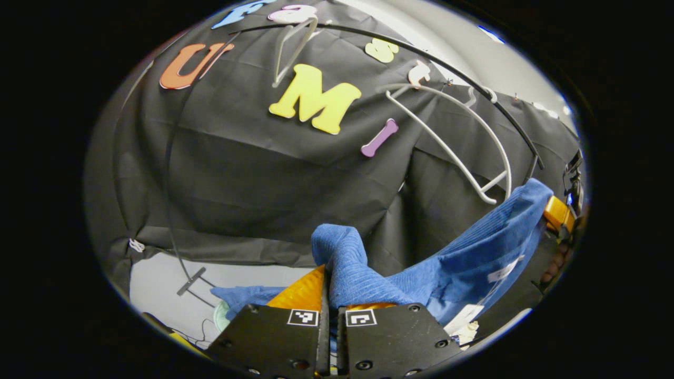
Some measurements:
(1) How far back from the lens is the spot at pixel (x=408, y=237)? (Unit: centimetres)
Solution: 90.6 centimetres.
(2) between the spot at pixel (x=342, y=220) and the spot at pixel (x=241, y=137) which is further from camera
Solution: The spot at pixel (x=342, y=220).
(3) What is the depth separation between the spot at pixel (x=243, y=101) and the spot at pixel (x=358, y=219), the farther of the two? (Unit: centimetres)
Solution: 60.0 centimetres.
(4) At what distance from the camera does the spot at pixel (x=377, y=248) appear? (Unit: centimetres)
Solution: 105.4 centimetres.
